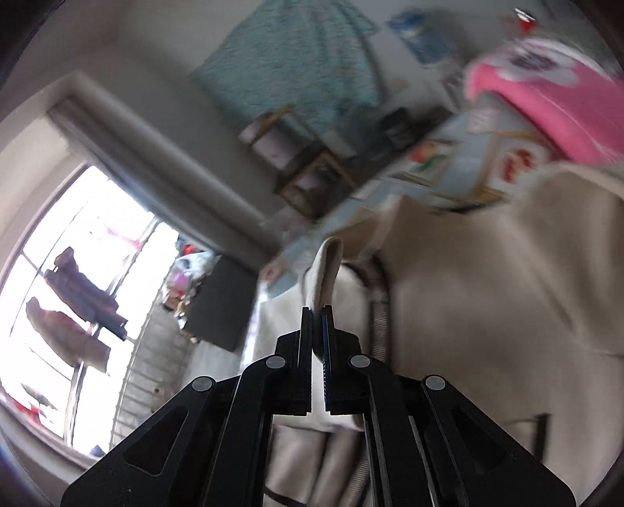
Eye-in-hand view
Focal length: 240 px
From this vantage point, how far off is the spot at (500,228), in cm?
20.5 centimetres
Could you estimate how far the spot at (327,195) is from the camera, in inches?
69.3 inches
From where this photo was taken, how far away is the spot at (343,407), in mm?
66 millimetres
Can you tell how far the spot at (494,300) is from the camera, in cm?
18.0 centimetres
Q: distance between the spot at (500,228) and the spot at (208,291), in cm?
148.6 centimetres
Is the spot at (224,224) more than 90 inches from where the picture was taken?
no
